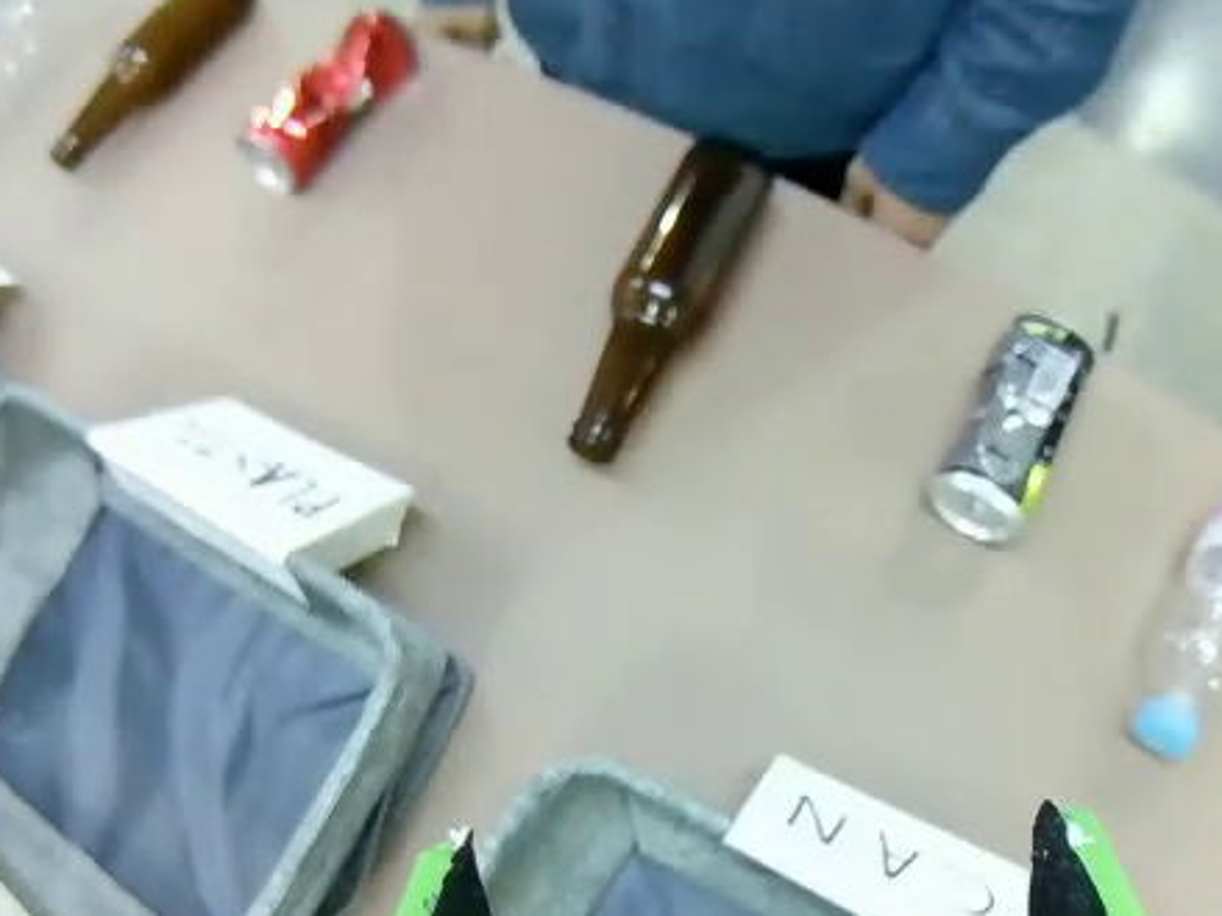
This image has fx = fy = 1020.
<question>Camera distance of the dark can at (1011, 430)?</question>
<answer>475 mm.</answer>
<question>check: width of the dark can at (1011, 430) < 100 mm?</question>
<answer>Yes.</answer>
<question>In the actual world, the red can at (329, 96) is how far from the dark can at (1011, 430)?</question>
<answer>442 mm.</answer>
